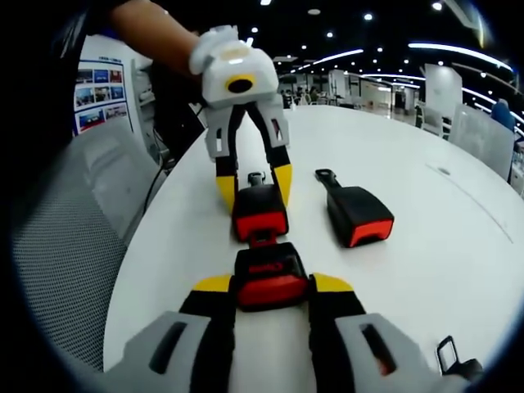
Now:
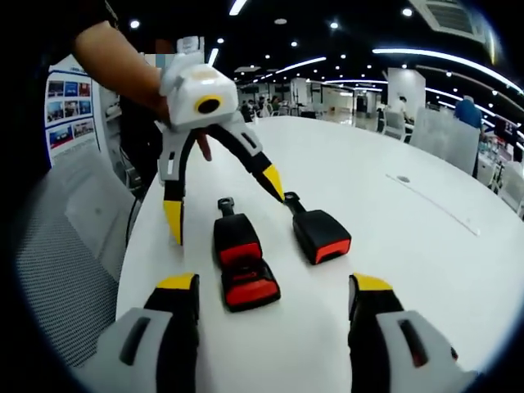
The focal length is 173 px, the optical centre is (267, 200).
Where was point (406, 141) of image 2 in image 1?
[444, 138]
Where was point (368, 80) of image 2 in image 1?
[406, 76]
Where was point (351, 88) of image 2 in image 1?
[389, 82]
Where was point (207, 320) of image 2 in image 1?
hidden
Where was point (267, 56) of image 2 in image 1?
[303, 47]
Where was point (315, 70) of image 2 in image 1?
[353, 63]
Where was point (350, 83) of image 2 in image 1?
[387, 78]
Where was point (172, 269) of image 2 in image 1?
[184, 239]
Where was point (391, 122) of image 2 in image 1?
[429, 119]
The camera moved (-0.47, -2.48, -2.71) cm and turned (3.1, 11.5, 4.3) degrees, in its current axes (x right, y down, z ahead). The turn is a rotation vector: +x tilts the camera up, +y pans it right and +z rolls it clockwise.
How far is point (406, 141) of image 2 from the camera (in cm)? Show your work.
Match in image 1: (444, 138)
Lens distortion: too large to triangulate
Estimated depth: about 194.3 cm
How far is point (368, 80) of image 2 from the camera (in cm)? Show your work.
Match in image 1: (406, 76)
Lens distortion: too large to triangulate
Estimated depth: about 425.7 cm
